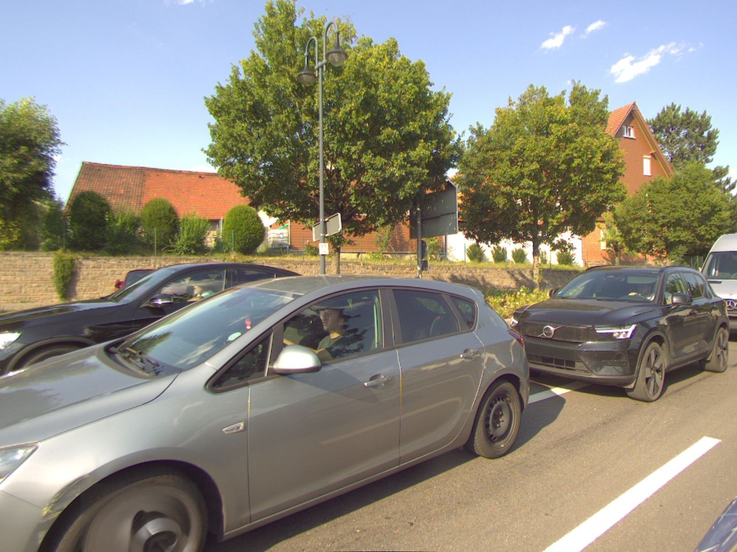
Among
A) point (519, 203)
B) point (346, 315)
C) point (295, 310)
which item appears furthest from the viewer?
point (519, 203)

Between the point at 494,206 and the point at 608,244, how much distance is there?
65.5ft

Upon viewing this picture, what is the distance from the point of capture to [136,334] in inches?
135

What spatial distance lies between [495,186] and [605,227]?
20.7m

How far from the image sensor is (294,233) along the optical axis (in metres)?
26.1

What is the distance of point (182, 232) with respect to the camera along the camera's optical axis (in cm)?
2191

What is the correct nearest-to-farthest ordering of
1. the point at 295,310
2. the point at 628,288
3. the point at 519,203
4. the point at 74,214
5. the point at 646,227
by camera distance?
the point at 295,310
the point at 628,288
the point at 519,203
the point at 74,214
the point at 646,227

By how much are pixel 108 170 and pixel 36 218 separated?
58.9 ft

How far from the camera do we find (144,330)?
3.43m

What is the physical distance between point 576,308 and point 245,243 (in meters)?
19.3

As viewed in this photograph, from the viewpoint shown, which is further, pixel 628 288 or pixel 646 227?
pixel 646 227

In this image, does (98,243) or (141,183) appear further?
(141,183)

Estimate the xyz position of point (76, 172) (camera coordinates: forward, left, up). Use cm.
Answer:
(3832, 2397, 824)

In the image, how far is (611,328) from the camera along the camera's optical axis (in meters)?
5.23

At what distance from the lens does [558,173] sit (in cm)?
1776

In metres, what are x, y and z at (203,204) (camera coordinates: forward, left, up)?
(38.79, 13.80, 5.80)

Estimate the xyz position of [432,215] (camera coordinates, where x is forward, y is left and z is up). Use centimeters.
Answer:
(1513, -213, 192)

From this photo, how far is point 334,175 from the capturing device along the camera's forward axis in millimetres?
13502

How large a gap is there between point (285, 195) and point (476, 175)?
8376 mm

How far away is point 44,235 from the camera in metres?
20.0

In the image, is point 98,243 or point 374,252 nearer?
point 98,243

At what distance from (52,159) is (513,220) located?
2084 centimetres

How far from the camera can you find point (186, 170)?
43301mm
